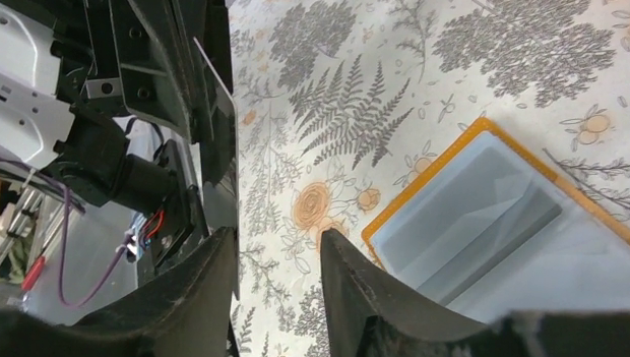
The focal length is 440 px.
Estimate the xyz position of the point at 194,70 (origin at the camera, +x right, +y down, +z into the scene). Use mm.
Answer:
(-49, -44, 177)

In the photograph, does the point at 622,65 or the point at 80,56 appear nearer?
the point at 622,65

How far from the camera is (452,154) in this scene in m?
0.271

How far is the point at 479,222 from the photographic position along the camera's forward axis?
237 mm

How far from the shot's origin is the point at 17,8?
0.921 feet

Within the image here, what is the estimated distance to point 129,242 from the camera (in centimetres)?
56.4

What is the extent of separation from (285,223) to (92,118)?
25.0 cm

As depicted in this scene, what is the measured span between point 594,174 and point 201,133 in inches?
7.10

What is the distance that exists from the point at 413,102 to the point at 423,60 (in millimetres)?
36

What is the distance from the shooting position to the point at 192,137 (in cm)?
17.0

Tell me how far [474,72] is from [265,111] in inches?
9.02

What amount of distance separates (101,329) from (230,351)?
0.301 m

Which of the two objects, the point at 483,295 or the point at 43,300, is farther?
the point at 43,300

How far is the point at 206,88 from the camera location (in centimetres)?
17.5

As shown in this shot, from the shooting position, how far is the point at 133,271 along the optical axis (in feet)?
1.730

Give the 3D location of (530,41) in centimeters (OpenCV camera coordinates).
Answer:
(12.7, -8.1, 26.9)

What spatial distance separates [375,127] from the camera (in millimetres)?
331

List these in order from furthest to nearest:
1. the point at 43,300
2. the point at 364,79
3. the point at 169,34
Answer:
the point at 43,300 > the point at 364,79 > the point at 169,34

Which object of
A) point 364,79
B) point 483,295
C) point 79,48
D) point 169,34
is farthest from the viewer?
point 364,79

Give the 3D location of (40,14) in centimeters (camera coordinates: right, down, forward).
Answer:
(-18.7, -11.2, 28.4)

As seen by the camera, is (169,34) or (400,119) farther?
(400,119)

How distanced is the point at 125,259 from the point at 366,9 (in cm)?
42.3

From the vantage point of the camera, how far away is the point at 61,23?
0.289m
